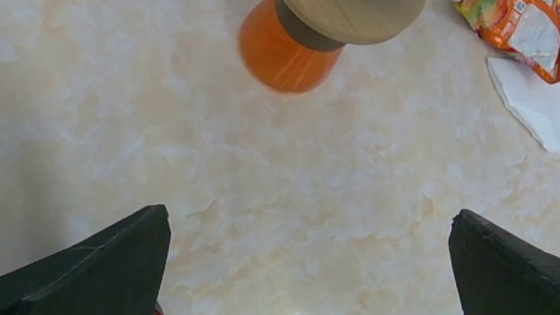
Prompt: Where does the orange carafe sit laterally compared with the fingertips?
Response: 1.8 centimetres left

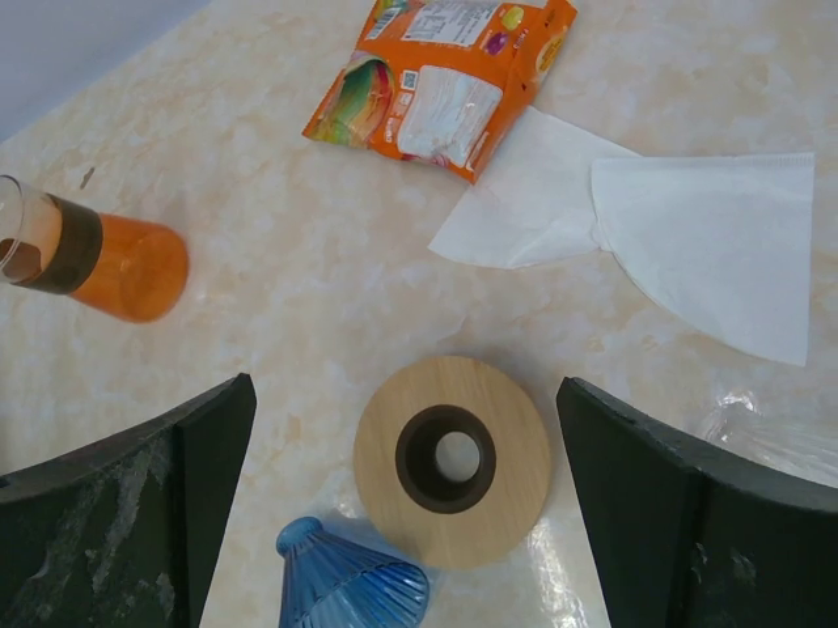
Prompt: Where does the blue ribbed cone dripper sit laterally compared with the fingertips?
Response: 4.1 centimetres left

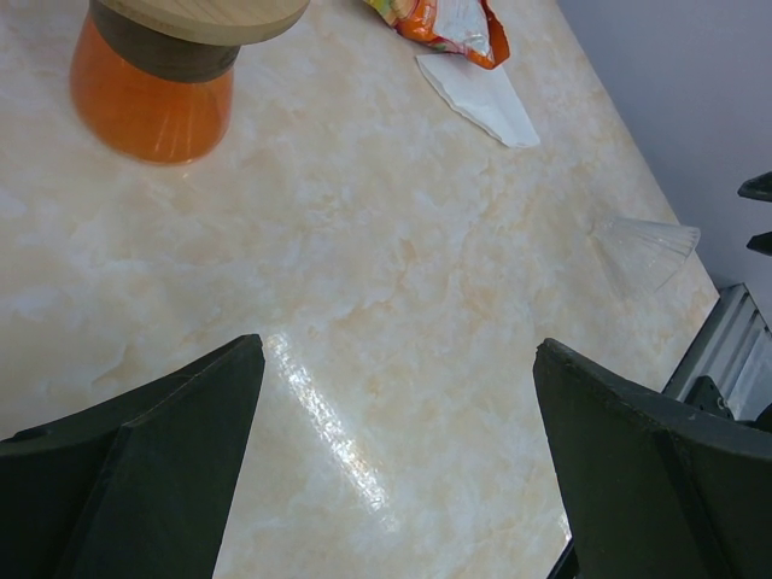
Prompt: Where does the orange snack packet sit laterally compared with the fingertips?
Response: 6.1 centimetres right

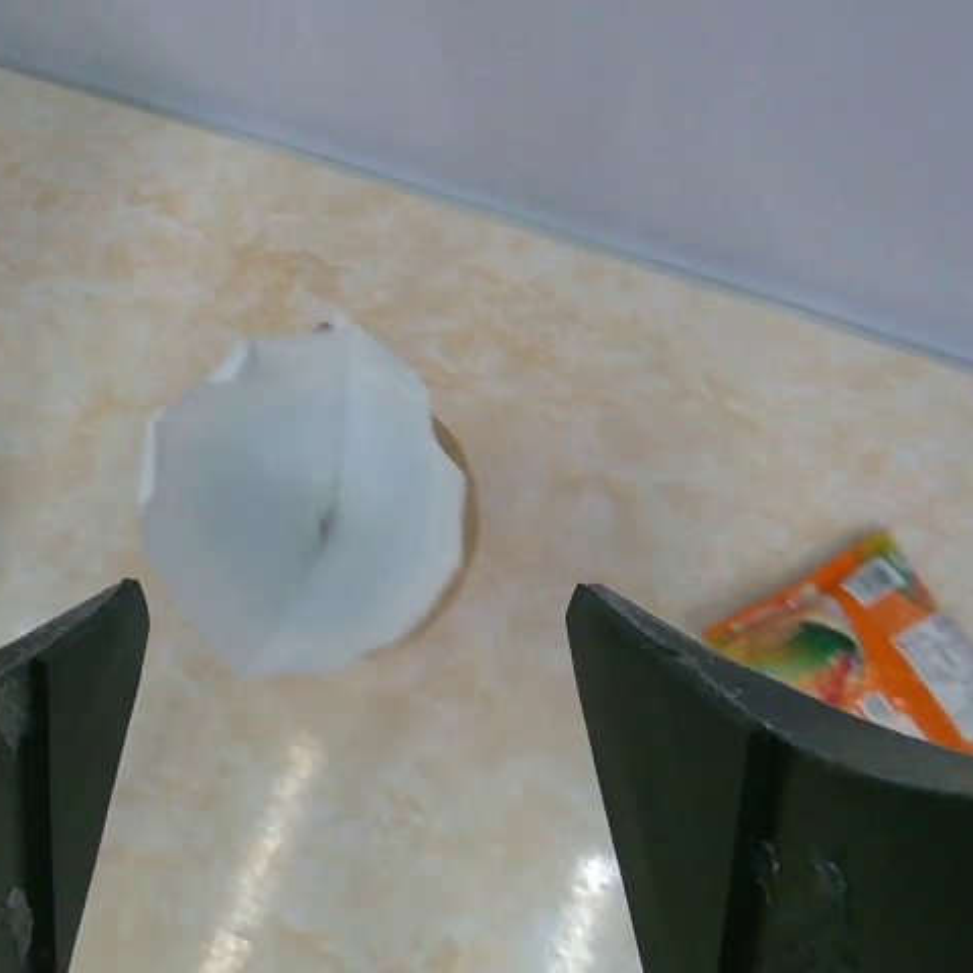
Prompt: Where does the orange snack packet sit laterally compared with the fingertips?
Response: 25.5 centimetres right

